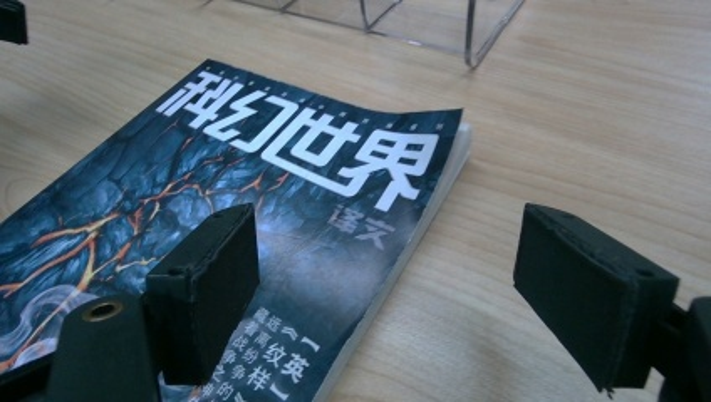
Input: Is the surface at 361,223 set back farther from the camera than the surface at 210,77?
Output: Nope
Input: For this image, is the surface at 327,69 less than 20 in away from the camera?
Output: Yep
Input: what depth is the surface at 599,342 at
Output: 2.7 in
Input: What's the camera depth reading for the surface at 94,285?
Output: 5.9 in
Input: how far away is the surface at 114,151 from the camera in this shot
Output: 7.8 in
